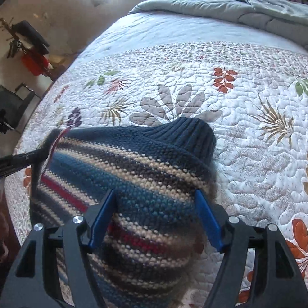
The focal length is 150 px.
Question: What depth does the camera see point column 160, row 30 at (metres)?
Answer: 0.524 m or so.

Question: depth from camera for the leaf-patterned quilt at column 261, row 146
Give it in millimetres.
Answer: Approximately 167 mm.

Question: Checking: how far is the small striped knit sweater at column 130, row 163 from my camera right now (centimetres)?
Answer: Somewhere near 12.7 cm.

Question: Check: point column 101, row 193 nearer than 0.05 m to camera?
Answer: No.

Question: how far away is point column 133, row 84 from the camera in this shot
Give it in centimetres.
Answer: Somewhere near 33.5 cm.

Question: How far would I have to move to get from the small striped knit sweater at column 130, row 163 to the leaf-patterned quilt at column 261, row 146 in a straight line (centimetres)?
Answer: Best guess: 18.1 cm.

